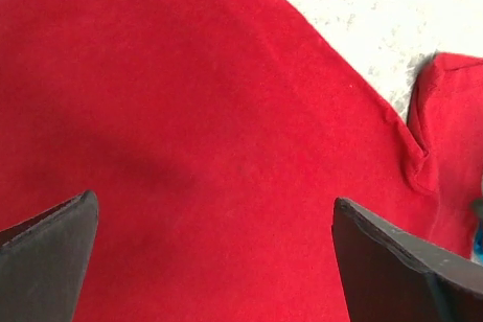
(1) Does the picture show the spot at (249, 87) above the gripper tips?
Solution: Yes
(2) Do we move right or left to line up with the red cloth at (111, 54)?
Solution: Left
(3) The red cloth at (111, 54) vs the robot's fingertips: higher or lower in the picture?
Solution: Higher
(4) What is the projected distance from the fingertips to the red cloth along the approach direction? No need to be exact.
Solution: 10 centimetres
